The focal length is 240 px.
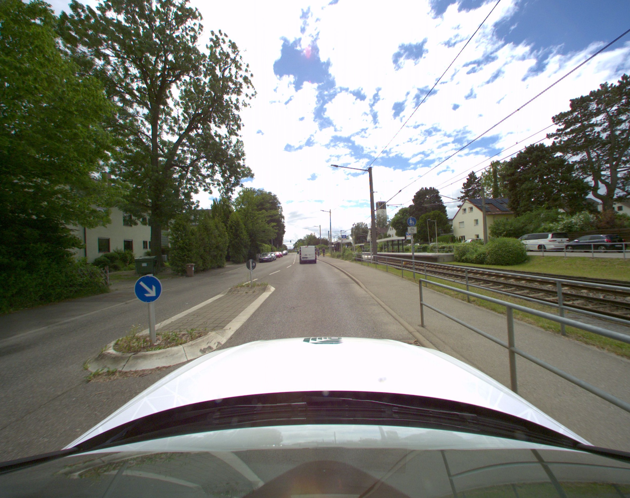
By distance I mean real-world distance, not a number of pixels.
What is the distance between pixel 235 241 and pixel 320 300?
27669mm

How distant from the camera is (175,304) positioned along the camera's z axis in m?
7.46

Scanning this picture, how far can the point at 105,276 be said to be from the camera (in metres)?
10.6

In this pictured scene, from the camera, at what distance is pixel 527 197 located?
36037mm

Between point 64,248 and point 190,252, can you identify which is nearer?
point 64,248

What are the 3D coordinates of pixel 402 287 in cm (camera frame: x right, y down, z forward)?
(301, 141, 849)

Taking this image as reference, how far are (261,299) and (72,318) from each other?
210 inches

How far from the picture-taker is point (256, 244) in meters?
43.6

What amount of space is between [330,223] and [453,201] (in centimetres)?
2452

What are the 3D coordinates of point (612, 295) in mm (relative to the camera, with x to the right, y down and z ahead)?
(9667, 1572, 7780)

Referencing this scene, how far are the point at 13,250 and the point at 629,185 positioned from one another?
2164 inches

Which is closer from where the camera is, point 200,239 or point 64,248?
point 64,248

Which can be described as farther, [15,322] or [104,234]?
[104,234]

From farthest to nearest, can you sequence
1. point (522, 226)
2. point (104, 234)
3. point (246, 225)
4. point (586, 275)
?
point (246, 225) > point (522, 226) > point (104, 234) > point (586, 275)

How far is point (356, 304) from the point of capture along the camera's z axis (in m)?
6.44

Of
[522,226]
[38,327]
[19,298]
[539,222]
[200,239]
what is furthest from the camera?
[522,226]

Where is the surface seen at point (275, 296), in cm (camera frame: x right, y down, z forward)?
(-141, 156, 762)

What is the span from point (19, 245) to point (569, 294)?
60.5ft

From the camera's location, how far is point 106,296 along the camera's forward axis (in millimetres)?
9635

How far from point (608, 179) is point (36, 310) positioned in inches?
2450

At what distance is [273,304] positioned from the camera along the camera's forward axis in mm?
6571

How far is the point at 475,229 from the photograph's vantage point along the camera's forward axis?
46.6 m

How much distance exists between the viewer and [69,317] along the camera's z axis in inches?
269
